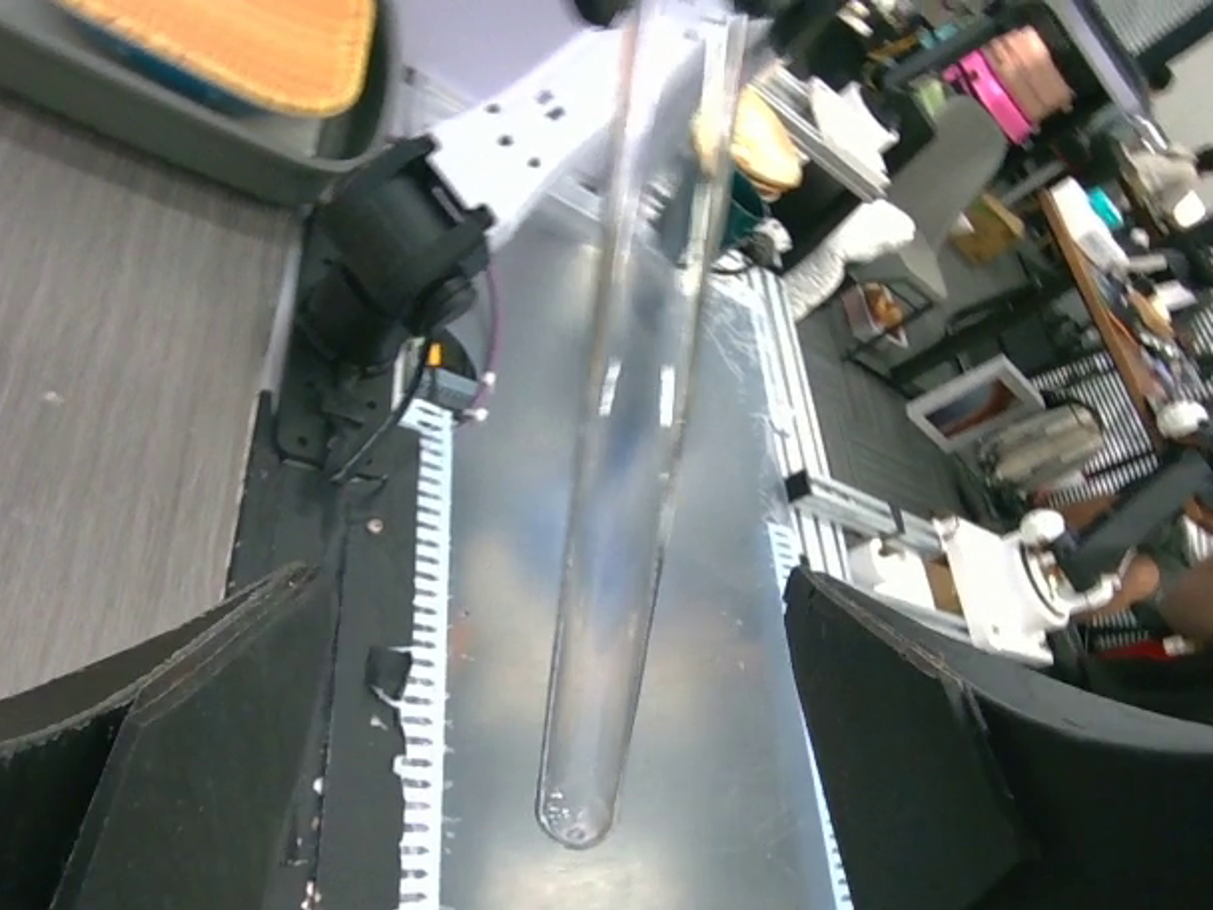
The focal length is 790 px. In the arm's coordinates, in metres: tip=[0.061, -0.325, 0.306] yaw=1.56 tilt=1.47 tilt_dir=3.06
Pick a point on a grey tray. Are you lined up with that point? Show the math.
Grey tray: at (18, 44)
Where the gripper would land if it went straight down: (176, 808)
Error right in the image ≈ -0.178 m
Error up in the image ≈ 0.339 m
Image right, in the arm's axes = (cos(yaw), sin(yaw)) = (cos(1.56), sin(1.56)) = (0.011, 1.000)
Image up, in the arm's axes = (-sin(yaw), cos(yaw)) = (-1.000, 0.011)
Move = error right × image right + error up × image up = -0.178 × (0.011, 1.000) + 0.339 × (-1.000, 0.011) = (-0.341, -0.174) m
Goal = tip + move = (0.061, -0.325) + (-0.341, -0.174) = (-0.280, -0.499) m
Length of the move = √((-0.341)² + (-0.174)²) = 0.383 m
Lined up (within 0.02 m)? 0.383 ≥ 0.02, so no
